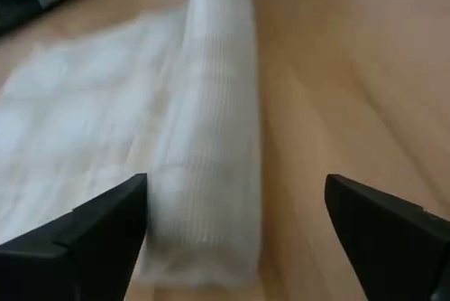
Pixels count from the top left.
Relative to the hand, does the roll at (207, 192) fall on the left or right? My answer: left.
